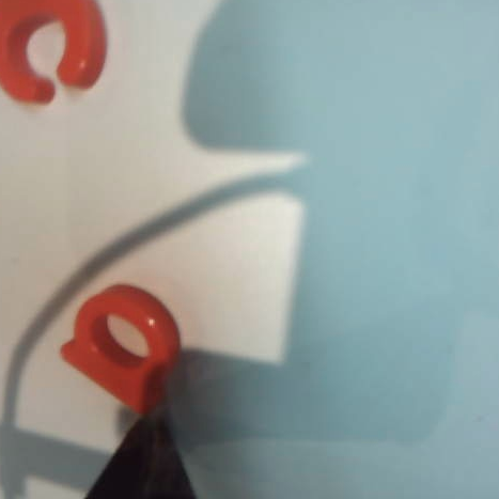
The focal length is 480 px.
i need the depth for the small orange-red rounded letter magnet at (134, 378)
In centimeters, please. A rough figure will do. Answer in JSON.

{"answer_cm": 10}

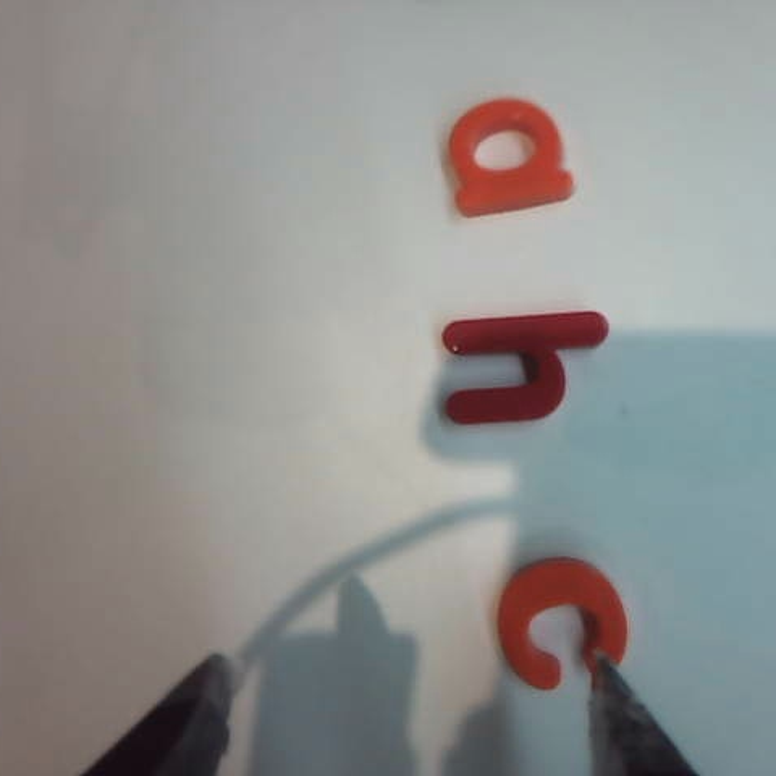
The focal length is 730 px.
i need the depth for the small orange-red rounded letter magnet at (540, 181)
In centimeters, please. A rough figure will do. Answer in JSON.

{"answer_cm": 14}

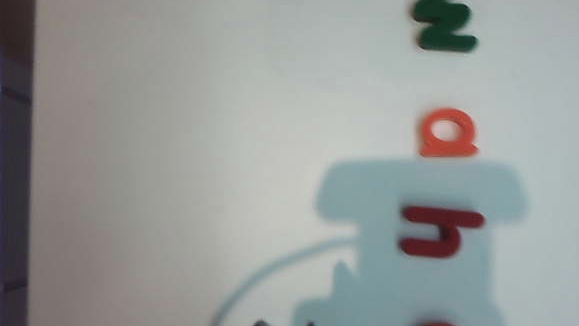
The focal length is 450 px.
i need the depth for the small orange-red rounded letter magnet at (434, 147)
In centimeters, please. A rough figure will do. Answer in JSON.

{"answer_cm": 19}

